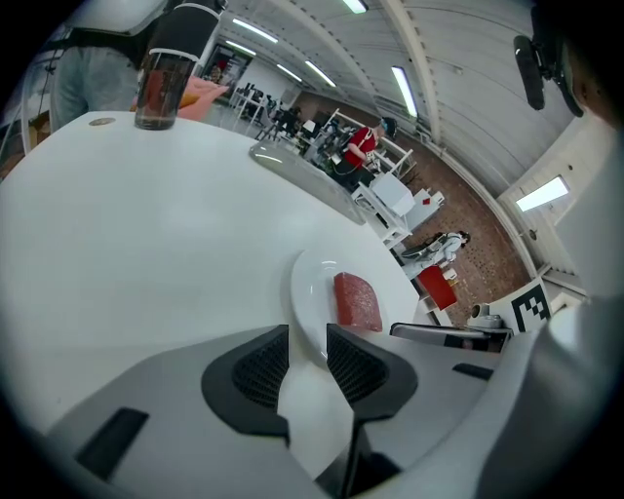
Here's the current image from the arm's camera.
Query: depth from camera for the meat at <357, 302>
Result: 142 millimeters
Query: What's the distance to point <355, 312> from the camera position?
Result: 138 millimeters
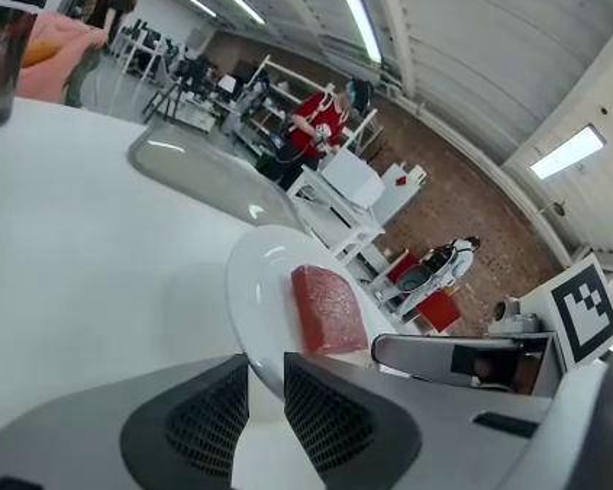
Query: depth from camera for point <358, 147>
Result: 3691 millimeters
Query: What's the distance to point <403, 154> from the camera position?
Result: 3491 millimeters
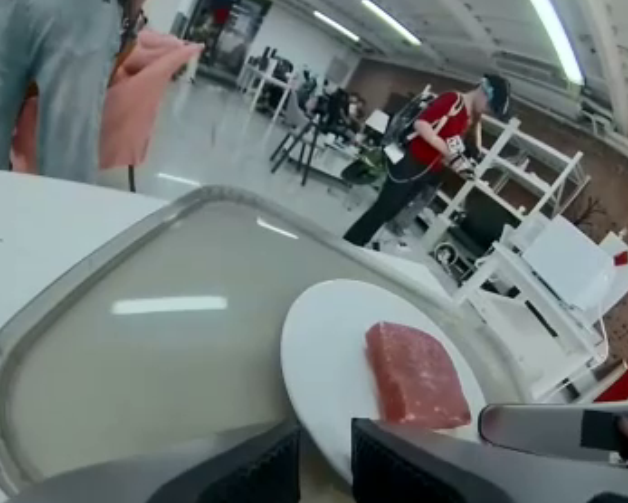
Query: depth from camera for point <494, 426>
Result: 127 millimeters
Query: What's the distance to the meat at <415, 375> from the camera position?
Result: 136 millimeters
